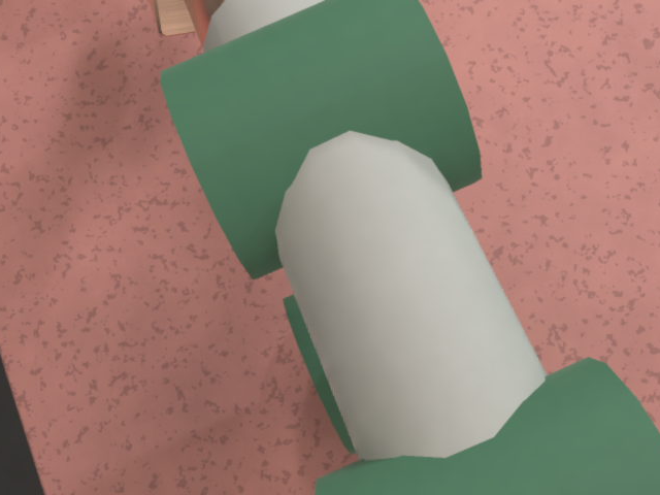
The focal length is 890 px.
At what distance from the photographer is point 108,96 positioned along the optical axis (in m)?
0.67

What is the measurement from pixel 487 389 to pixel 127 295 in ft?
1.32

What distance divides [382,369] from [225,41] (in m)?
0.17

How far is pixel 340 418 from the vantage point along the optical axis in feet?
1.49

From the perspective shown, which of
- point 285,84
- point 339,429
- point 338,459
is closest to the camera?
point 285,84

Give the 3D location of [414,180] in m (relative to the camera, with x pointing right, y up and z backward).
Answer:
(0.030, 0.024, -0.323)

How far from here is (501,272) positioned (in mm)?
611

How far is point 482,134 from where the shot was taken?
2.085 feet

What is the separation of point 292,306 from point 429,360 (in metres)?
0.19

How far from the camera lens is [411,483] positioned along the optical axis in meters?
0.27

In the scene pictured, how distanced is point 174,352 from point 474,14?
0.33 metres

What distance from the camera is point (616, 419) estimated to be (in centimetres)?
26.1

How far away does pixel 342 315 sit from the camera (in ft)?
1.01

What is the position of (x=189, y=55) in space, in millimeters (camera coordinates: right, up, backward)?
(-106, 144, -675)

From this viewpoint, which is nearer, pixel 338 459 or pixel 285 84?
pixel 285 84

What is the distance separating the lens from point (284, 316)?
621 millimetres

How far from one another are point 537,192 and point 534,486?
390 mm

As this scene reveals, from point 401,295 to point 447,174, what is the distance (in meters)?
0.07

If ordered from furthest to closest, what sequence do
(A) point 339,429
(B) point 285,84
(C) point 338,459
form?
1. (C) point 338,459
2. (A) point 339,429
3. (B) point 285,84

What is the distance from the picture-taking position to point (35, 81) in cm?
68.4

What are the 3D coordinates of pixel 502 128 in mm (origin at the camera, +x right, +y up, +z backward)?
(124, 85, -635)

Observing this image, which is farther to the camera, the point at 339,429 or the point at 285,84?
the point at 339,429
